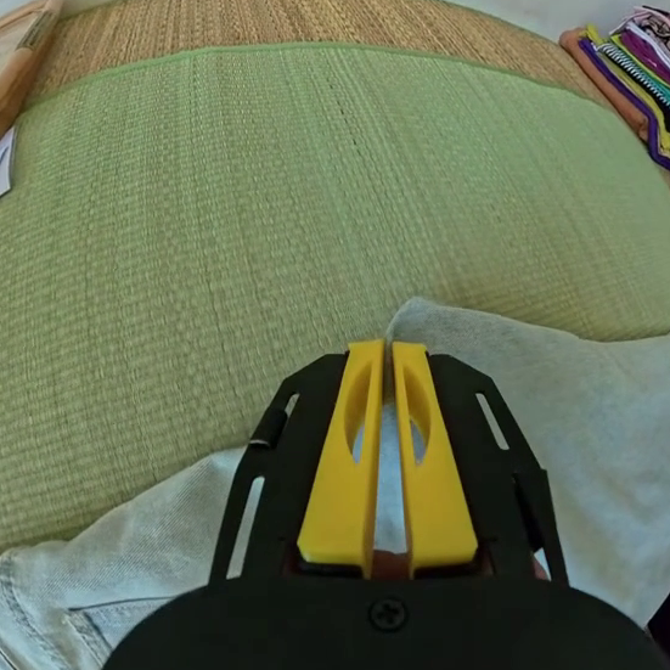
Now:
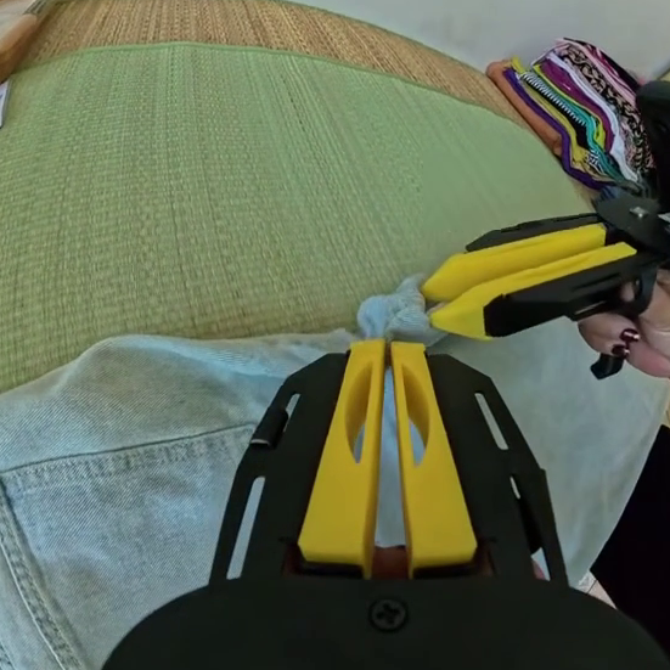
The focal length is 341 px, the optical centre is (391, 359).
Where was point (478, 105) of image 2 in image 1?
[556, 86]
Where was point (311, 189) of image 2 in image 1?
[373, 239]
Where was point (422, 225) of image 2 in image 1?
[504, 270]
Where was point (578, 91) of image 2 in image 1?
[664, 69]
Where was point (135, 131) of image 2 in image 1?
[157, 182]
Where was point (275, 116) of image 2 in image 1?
[323, 136]
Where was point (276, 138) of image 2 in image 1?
[327, 169]
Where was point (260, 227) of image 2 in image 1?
[315, 305]
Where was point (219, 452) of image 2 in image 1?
hidden
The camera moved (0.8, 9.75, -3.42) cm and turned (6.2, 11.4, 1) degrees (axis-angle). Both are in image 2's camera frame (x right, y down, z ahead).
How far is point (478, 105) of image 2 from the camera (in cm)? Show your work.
Match in image 1: (556, 86)
Lens distortion: too large to triangulate
Depth by eye ≈ 63.5 cm
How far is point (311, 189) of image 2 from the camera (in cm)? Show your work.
Match in image 1: (373, 239)
Lens distortion: too large to triangulate
Depth by eye ≈ 30.3 cm
